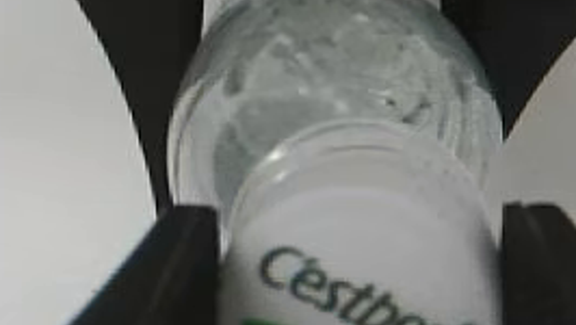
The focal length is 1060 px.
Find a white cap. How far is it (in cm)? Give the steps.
Pixel: (360, 310)
Edges: (221, 294), (499, 294)
Apparent size = 499 - 221 = 278 px
Physical size: about 2.8 cm
Distance = focal length * physical size / apparent size = 1060 * 2.8 / 278 = 10.7 cm
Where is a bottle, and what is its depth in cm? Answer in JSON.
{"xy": [356, 261], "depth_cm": 10.5}
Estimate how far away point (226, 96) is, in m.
0.17
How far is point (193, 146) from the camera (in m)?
0.17
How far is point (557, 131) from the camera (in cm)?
29.1
